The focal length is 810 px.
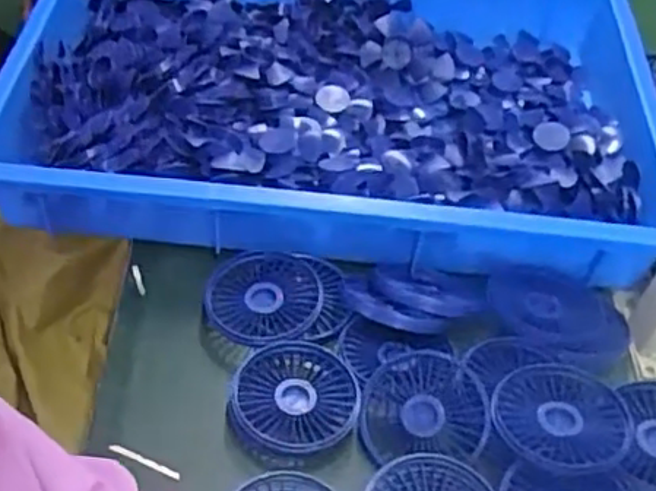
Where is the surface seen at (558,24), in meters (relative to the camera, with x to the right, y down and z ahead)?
(0.224, -0.215, 0.830)

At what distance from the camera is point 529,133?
707 mm

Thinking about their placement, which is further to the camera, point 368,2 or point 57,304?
point 57,304

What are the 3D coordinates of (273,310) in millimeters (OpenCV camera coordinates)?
(-41, 49, 609)

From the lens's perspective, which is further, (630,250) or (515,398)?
(630,250)

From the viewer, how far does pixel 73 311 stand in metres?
1.193

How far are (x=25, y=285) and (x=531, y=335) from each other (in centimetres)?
84.4

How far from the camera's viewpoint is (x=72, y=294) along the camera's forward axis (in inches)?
46.79

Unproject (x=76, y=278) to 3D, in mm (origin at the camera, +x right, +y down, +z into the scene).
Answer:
(-374, 48, 1184)

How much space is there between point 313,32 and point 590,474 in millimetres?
477

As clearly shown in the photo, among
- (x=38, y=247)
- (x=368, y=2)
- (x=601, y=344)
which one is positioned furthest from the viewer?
(x=38, y=247)

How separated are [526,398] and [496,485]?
65 mm

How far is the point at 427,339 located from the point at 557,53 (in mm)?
386

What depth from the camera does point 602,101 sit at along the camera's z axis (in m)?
0.794

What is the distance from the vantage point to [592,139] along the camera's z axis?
27.97 inches

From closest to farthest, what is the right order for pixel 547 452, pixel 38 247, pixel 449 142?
pixel 547 452 < pixel 449 142 < pixel 38 247

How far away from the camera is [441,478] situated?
51.3 cm

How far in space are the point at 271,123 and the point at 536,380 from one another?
1.038 ft

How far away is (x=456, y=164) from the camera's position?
0.693m

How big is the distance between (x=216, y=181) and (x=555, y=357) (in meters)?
0.275

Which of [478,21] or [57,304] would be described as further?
[57,304]

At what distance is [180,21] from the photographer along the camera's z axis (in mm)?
783

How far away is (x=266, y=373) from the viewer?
22.95 inches
